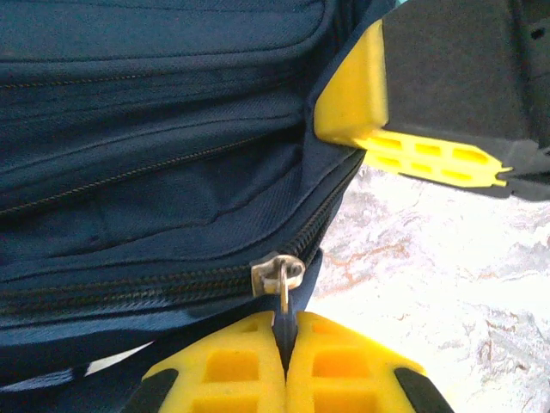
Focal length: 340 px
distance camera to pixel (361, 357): 6.8 centimeters.
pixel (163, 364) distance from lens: 6.5 centimeters.
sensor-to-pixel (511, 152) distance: 8.1 centimeters.
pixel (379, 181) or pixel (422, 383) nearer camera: Pixel (422, 383).
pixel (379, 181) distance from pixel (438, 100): 17.0 centimeters.
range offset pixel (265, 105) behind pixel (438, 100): 7.5 centimeters.
